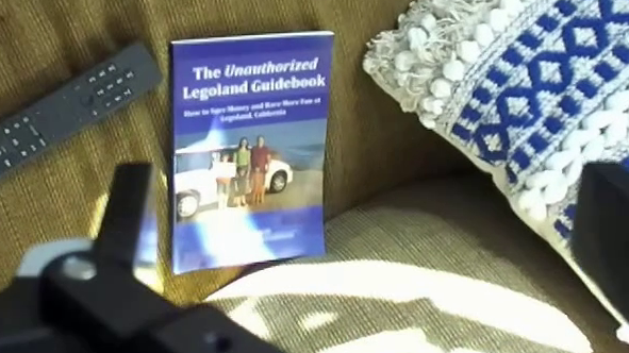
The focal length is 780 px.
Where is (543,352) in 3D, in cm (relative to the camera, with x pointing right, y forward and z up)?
(18.7, 69.7, -14.5)

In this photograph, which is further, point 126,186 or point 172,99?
point 172,99

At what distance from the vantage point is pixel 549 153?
692mm

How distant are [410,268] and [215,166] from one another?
0.201 metres

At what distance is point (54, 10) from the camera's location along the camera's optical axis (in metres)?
0.612

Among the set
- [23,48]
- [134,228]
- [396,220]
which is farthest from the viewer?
[396,220]

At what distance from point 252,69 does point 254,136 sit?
0.068 meters

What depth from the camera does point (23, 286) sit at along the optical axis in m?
0.114

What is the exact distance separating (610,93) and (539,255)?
0.157 meters

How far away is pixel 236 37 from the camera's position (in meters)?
0.686

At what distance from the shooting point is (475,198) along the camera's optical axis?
797mm

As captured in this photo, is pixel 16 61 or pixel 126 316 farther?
pixel 16 61

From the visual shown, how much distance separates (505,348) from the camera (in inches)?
27.42

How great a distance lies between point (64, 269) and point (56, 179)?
0.599m

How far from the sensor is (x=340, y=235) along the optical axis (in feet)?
2.624

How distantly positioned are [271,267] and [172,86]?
219 mm

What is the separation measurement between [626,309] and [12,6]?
56.1 cm

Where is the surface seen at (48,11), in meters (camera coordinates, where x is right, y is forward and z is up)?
(-0.218, 0.611, 0.135)

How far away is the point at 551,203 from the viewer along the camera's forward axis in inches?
27.37

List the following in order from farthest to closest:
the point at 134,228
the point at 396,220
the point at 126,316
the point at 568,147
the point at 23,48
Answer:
the point at 396,220 → the point at 568,147 → the point at 23,48 → the point at 134,228 → the point at 126,316

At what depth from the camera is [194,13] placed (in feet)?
2.185

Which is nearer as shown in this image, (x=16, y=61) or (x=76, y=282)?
(x=76, y=282)

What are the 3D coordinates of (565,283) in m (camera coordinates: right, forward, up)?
(0.215, 0.727, -0.091)
